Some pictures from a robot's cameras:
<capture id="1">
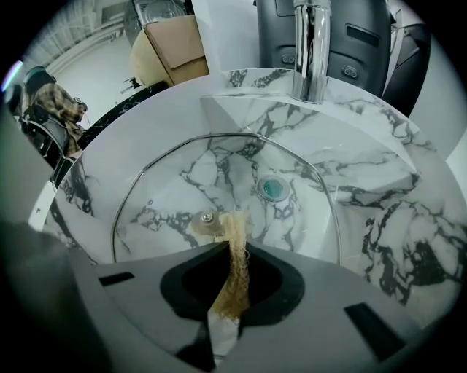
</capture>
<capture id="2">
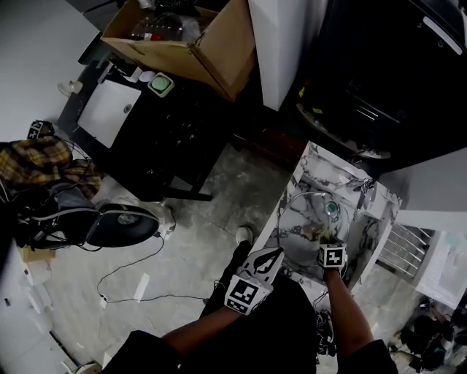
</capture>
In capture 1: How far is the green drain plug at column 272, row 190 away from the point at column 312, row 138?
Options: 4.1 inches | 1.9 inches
4.1 inches
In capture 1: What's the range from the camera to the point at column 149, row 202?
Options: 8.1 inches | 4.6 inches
8.1 inches
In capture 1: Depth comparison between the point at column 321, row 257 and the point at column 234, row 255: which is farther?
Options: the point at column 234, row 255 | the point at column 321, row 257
the point at column 321, row 257
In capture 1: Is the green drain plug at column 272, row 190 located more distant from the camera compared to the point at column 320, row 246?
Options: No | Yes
Yes
